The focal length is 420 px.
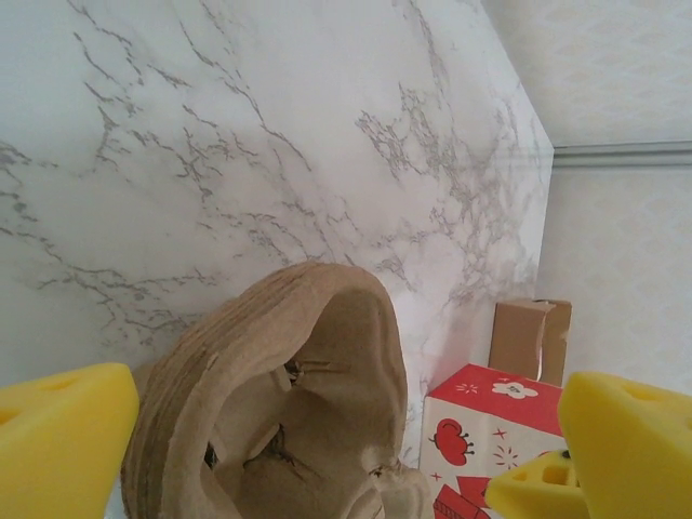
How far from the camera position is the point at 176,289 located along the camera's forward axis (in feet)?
0.52

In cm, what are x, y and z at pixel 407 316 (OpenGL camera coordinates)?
(4.7, -4.4, -31.6)

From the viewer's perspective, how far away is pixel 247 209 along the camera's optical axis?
182 mm

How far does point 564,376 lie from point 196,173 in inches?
28.99

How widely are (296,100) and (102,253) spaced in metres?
0.11

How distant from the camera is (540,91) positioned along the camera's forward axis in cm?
54.8

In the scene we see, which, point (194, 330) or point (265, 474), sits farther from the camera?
point (265, 474)

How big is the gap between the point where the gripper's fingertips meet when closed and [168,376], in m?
0.04

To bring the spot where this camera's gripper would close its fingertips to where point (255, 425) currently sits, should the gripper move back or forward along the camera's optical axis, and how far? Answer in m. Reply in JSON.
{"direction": "forward", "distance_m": 0.070}

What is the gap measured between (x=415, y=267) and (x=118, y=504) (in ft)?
0.76

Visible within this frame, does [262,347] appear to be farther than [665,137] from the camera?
No

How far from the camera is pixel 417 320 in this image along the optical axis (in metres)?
0.33

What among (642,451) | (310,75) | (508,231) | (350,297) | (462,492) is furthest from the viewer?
(508,231)

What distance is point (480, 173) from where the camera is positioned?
0.41 m

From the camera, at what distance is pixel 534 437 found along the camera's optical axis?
1.025ft

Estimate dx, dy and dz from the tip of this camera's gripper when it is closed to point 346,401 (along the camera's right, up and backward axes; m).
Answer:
(0.000, -0.029, -0.078)

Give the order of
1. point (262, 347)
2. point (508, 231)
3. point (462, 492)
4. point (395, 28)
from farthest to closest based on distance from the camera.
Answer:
1. point (508, 231)
2. point (462, 492)
3. point (395, 28)
4. point (262, 347)

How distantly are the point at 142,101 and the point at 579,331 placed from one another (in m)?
0.76

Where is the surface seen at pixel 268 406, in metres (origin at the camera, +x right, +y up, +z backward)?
(-0.031, -0.060, -0.170)

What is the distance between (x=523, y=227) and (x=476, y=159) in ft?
0.73

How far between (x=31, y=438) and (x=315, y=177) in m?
0.17

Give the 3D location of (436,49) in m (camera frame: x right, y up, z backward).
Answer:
(0.068, 0.154, -0.310)

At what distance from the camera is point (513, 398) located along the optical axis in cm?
35.9

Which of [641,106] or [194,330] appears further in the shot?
[641,106]

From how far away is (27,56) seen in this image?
0.373ft

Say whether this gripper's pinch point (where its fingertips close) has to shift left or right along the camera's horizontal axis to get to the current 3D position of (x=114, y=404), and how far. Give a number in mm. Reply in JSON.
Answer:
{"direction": "left", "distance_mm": 49}

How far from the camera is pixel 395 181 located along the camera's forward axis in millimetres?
282
